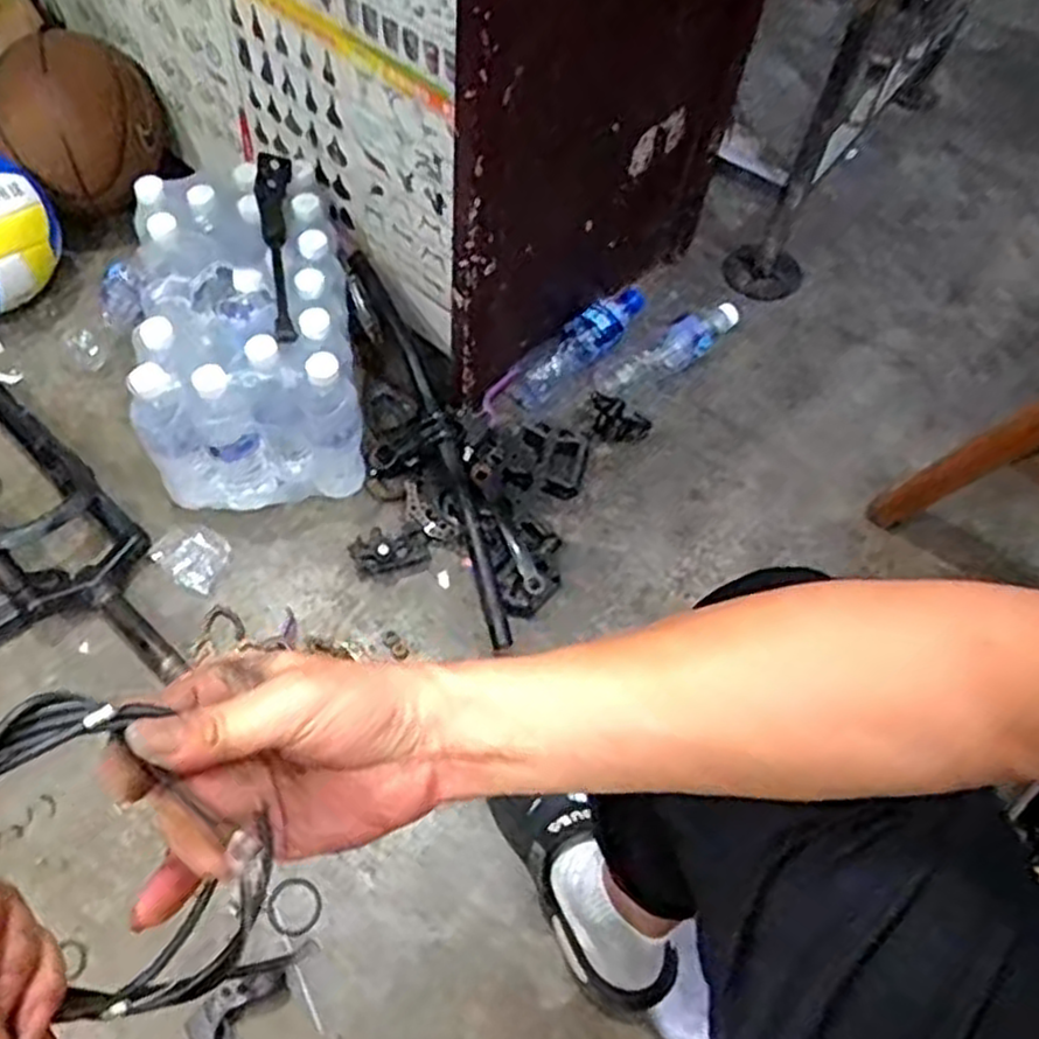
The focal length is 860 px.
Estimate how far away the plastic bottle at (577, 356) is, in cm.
112.0
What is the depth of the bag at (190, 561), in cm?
99.5
